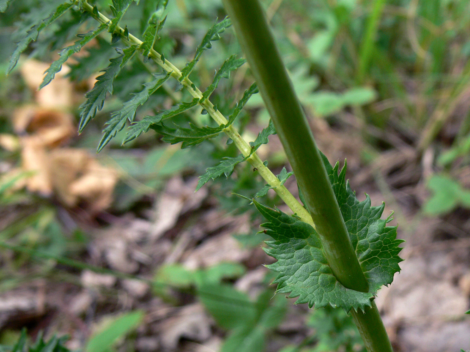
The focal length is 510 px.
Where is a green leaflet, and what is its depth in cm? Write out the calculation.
Pixel: (312, 258)
Opposite edges: (269, 265), (401, 240)
Span in pixels = √((401 - 269)² + (265 - 240)²) = 134 px
Physical span ≈ 2.0 cm
Distance = focal length × physical span / span in pixels = 510 × 2.0 / 134 = 7.6 cm
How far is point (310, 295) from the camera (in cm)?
7.4
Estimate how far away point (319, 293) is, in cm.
7.4
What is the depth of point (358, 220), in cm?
7.6
